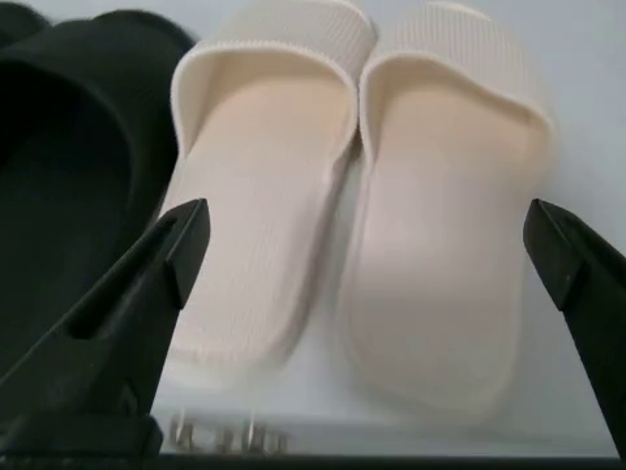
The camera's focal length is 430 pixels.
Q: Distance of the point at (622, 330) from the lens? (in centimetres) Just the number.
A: 8.3
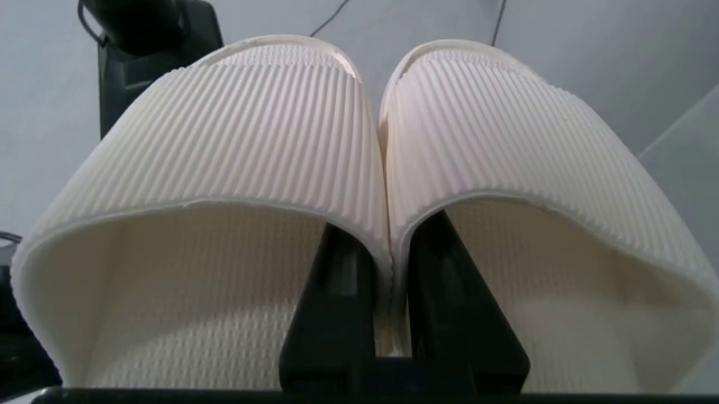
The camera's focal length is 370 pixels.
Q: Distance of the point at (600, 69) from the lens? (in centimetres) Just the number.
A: 37.5
